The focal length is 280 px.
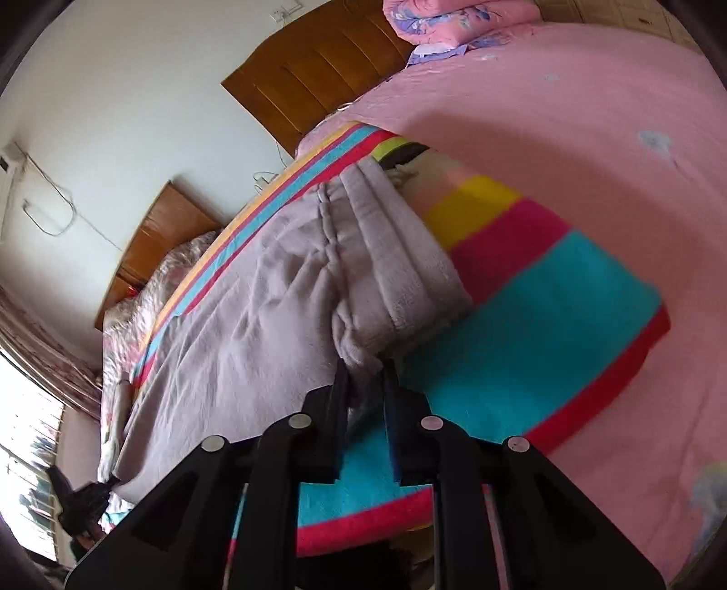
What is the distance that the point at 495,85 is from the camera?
1.493 feet

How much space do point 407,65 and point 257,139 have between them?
3.010 ft

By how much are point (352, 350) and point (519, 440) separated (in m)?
0.079

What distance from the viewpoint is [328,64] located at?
1023mm

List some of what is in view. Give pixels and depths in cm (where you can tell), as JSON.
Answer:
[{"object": "ribbed waistband", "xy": [400, 272], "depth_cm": 14.6}, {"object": "folded pink quilt", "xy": [454, 17]}, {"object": "wooden headboard", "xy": [317, 76], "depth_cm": 105.7}, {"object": "pink bedsheet", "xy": [567, 113], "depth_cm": 28.4}, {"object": "striped blanket", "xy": [545, 309], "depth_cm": 11.2}, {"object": "pants", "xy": [255, 299]}]

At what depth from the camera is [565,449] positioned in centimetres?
7.8

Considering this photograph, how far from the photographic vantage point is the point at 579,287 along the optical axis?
105mm

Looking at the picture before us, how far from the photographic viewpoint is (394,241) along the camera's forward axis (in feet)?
0.534

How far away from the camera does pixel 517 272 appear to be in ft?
0.425

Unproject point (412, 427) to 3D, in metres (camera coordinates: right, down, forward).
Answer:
(0.014, 0.037, 0.076)

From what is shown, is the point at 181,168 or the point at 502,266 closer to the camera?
the point at 502,266

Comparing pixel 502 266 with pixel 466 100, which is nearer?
pixel 502 266

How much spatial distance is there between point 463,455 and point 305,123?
1.526 metres

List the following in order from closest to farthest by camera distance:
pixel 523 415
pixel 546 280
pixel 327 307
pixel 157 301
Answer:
pixel 523 415 → pixel 546 280 → pixel 327 307 → pixel 157 301

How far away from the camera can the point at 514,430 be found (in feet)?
0.311

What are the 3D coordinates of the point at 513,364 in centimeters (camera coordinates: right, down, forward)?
(6.6, 2.8, 11.0)

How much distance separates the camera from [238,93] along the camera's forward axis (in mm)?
1033

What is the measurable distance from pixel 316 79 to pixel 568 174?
136.2 centimetres
